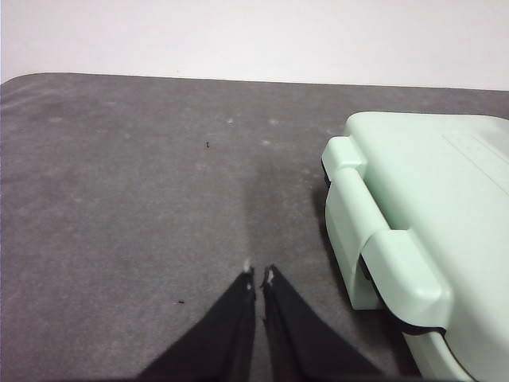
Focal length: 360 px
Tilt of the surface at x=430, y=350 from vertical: 5°
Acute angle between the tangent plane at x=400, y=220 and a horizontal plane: 68°
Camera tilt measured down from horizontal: 34°
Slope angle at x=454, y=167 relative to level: 2°
